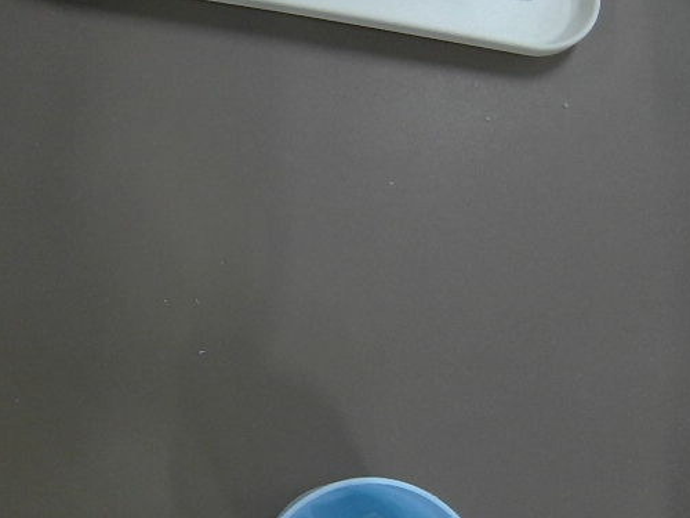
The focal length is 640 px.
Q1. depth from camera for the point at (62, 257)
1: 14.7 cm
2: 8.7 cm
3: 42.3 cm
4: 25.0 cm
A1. 4

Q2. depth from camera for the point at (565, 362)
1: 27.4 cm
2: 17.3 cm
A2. 1

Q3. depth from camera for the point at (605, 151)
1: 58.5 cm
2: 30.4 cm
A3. 2

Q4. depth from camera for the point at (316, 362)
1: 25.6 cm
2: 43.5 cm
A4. 1

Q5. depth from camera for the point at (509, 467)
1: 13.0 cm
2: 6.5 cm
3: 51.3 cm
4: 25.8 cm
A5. 4

